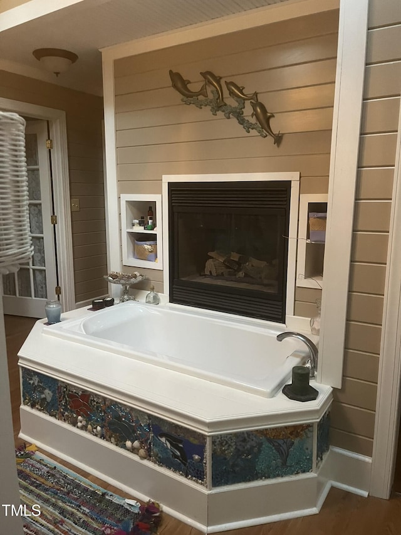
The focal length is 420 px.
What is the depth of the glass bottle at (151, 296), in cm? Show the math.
Edge pixels: (152, 285), (152, 304)
Real size ≈ 13.7 cm
Size in pixels = 304 - 285 = 19 px
Distance from the camera = focal length * real size / size in pixels = 420 * 13.7 / 19 = 302.8 cm
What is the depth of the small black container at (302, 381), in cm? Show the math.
Edge pixels: (281, 391), (318, 391)
Real size ≈ 15.5 cm
Size in pixels = 318 - 281 = 37 px
Distance from the camera = focal length * real size / size in pixels = 420 * 15.5 / 37 = 175.9 cm
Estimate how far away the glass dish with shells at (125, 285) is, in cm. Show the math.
Edge pixels: (104, 277), (144, 277)
Real size ≈ 29.3 cm
Size in pixels = 144 - 104 = 40 px
Distance from the camera = focal length * real size / size in pixels = 420 * 29.3 / 40 = 307.6 cm
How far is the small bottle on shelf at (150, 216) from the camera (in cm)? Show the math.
Edge pixels: (150, 206), (150, 230)
Real size ≈ 17.7 cm
Size in pixels = 230 - 206 = 24 px
Distance from the camera = focal length * real size / size in pixels = 420 * 17.7 / 24 = 309.8 cm
